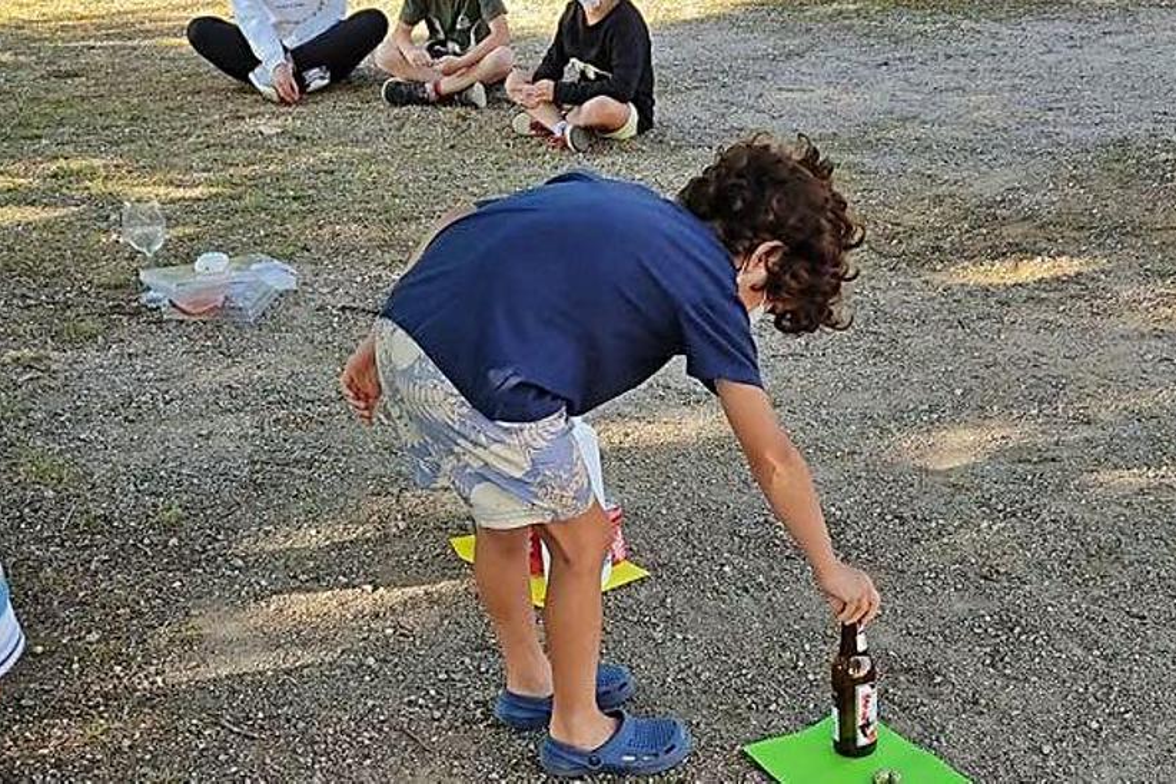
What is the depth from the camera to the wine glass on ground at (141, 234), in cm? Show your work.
Opposite edges: (150, 200), (150, 260)
Actual size across the view ≈ 17.7 cm
Size in pixels = 260 - 200 = 60 px
Focal length ≈ 1780 px
Distance = focal length * actual size / size in pixels = 1780 * 17.7 / 60 = 525.1 cm
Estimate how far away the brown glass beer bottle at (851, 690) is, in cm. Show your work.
Opposite edges: (852, 623), (854, 758)
Actual size across the view ≈ 20.7 cm
Size in pixels = sqrt((854 - 852)^2 + (758 - 623)^2) = 135 px
Distance = focal length * actual size / size in pixels = 1780 * 20.7 / 135 = 272.9 cm
